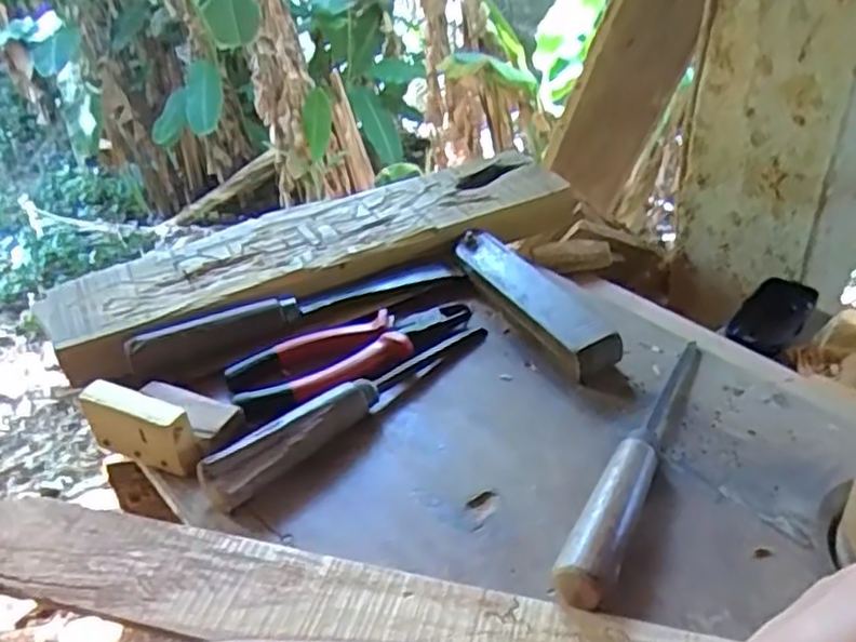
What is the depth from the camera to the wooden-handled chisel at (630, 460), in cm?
45.5
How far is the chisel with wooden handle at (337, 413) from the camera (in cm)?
51.6
